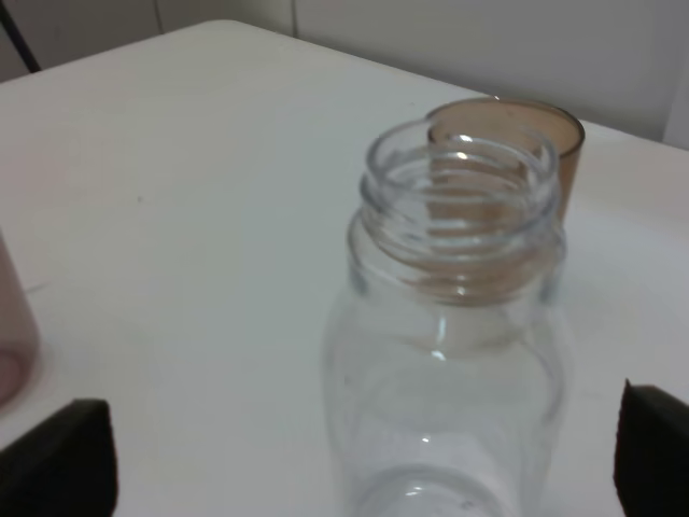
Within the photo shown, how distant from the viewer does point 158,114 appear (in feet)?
1.87

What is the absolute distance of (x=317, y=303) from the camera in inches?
13.69

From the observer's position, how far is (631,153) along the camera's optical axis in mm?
461

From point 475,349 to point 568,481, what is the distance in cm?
7.9

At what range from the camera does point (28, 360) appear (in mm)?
314

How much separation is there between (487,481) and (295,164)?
0.29 m

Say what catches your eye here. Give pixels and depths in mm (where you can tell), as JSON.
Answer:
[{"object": "amber cup", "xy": [565, 144]}, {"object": "bottle", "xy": [452, 355], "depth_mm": 309}]

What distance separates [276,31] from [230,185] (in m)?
0.38

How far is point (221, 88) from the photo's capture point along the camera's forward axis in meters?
0.61

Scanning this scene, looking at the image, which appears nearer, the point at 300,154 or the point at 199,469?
the point at 199,469

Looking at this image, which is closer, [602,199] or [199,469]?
[199,469]

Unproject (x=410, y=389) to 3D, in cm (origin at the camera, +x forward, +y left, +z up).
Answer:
(29.4, -3.1, -5.7)

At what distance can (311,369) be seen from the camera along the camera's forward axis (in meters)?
0.31

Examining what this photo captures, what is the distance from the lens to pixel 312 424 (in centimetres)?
28.1

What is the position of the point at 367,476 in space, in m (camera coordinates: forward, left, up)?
(0.258, -0.010, -0.085)

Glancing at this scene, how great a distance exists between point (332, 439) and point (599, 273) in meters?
0.18

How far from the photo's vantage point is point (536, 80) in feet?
1.82

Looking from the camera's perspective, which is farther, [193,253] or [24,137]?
[24,137]
